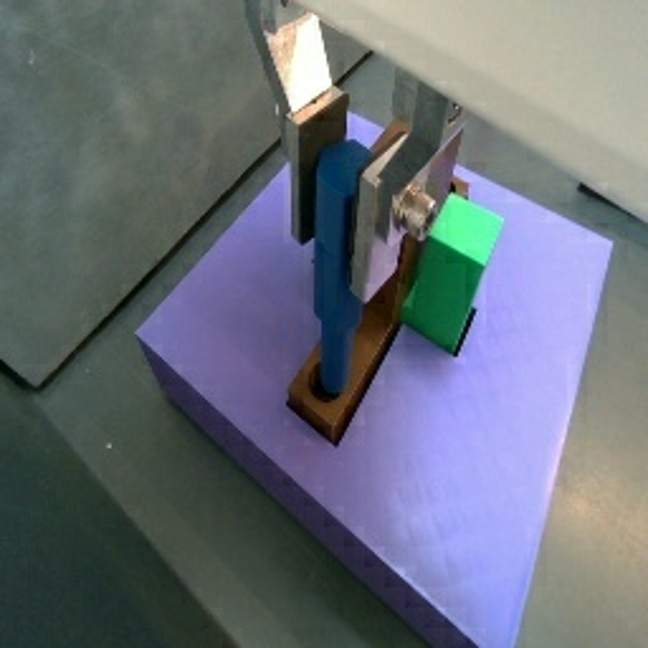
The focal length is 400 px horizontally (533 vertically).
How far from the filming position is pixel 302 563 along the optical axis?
23.0 centimetres

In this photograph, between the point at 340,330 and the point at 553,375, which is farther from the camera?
the point at 553,375

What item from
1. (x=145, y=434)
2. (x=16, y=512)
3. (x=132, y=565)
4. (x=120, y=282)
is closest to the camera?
(x=16, y=512)

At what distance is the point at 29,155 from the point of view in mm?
280

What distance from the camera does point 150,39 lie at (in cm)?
33.4

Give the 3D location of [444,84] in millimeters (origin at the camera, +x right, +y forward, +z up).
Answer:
(23, 72, 33)

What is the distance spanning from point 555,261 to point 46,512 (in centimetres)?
34.2

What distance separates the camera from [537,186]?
1.268 feet

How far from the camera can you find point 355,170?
126mm

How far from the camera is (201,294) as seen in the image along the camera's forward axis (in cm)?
25.4

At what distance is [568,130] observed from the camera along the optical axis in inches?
2.44

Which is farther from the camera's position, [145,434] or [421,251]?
[145,434]

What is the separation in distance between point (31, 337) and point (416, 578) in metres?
0.278

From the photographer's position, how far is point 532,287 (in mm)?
255

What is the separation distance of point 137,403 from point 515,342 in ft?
0.823

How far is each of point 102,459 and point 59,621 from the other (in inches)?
2.85

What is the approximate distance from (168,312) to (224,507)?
0.319 ft

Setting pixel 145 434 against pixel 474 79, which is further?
pixel 145 434

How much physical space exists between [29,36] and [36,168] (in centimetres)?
7.1

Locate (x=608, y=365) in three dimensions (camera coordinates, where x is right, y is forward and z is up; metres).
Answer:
(0.217, 0.291, -0.022)

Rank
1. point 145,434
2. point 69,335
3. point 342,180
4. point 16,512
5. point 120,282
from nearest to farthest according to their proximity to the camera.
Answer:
point 342,180 → point 16,512 → point 145,434 → point 69,335 → point 120,282

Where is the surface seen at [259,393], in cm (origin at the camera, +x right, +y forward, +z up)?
(-3.2, 22.1, -2.8)

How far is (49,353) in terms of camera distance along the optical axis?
284 mm
